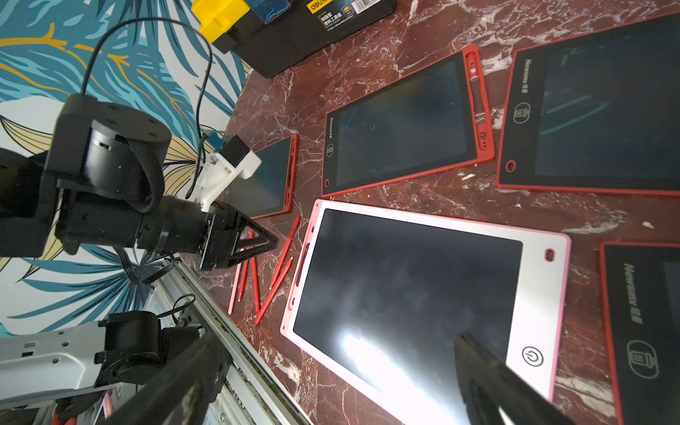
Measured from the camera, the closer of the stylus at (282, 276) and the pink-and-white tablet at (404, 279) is the pink-and-white tablet.
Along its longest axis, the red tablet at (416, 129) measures 8.8 inches.
